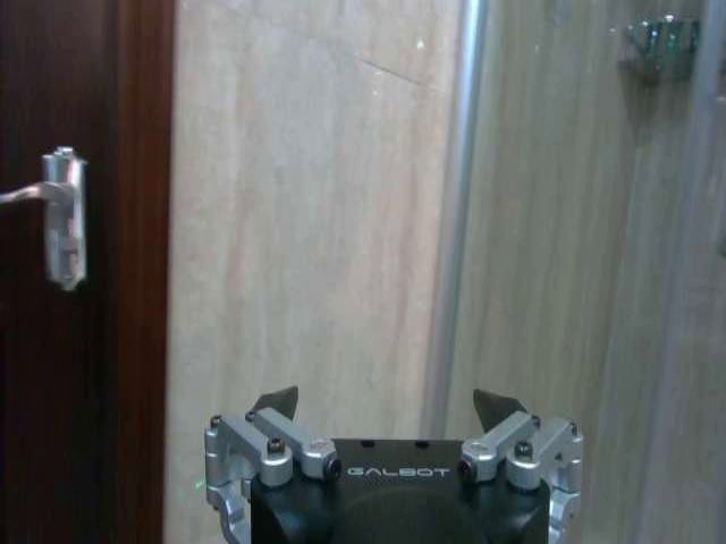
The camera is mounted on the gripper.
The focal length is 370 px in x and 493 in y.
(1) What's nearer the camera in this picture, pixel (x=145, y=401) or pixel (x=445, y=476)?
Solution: pixel (x=445, y=476)
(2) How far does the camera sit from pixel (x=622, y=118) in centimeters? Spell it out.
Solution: one hundred seventeen centimetres
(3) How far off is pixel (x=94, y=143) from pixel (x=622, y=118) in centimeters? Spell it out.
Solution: one hundred thirty-seven centimetres
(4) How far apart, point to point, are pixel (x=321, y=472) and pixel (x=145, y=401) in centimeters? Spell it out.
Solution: forty-eight centimetres
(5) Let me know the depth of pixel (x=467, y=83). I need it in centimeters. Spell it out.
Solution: seventy-four centimetres
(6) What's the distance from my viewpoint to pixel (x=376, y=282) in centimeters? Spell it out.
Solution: seventy centimetres
